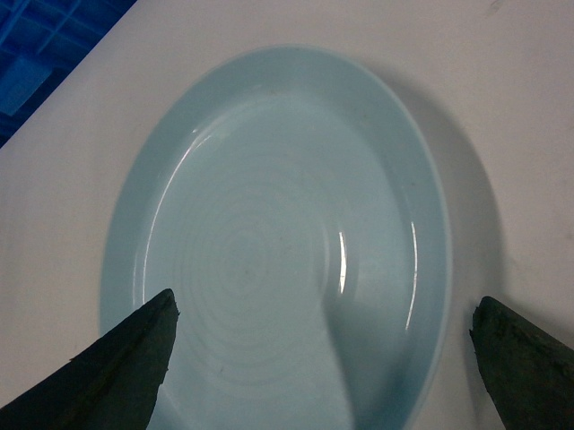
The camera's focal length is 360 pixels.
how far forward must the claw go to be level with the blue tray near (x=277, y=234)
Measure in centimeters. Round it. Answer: 5 centimeters
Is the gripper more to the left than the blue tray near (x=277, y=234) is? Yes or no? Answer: no
